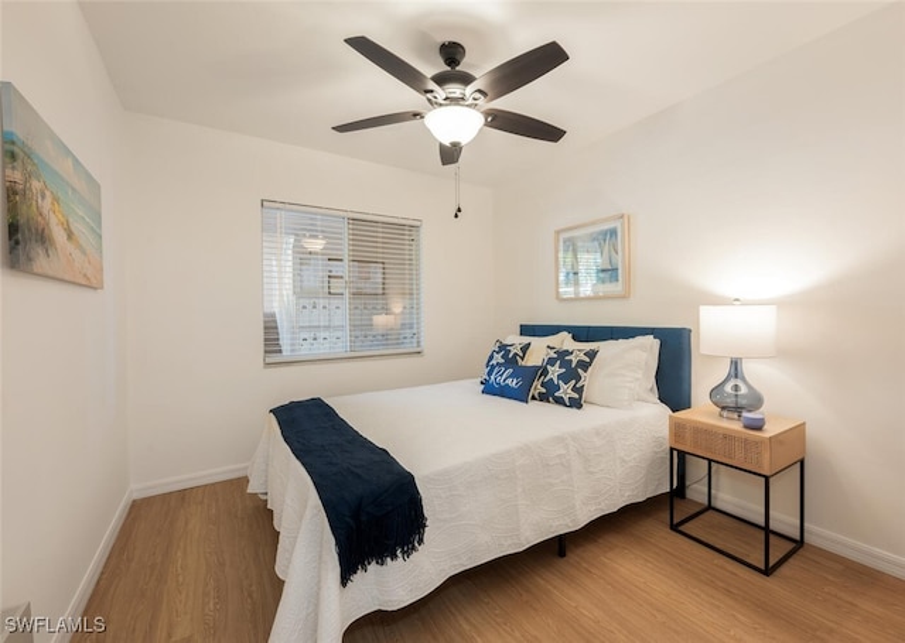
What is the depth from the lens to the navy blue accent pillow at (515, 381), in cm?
266.2
